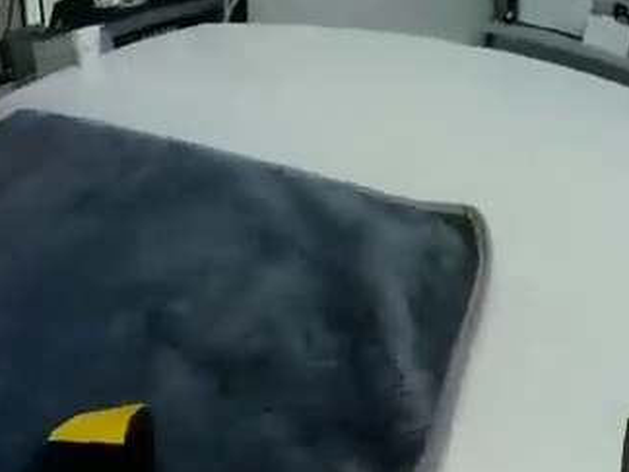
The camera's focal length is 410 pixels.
**Give the depth of the spot at pixel (560, 218) relative to the camera. Reply in plain English.**
In this image, the depth of the spot at pixel (560, 218) is roughly 10.2 inches.

**how far away is the spot at pixel (474, 133) from the camera in this shot
Reply in plain English.**
The depth at the spot at pixel (474, 133) is 15.0 inches.

**Compared with the spot at pixel (478, 171), is the spot at pixel (72, 371) closer to the camera? Return a boolean.**
True

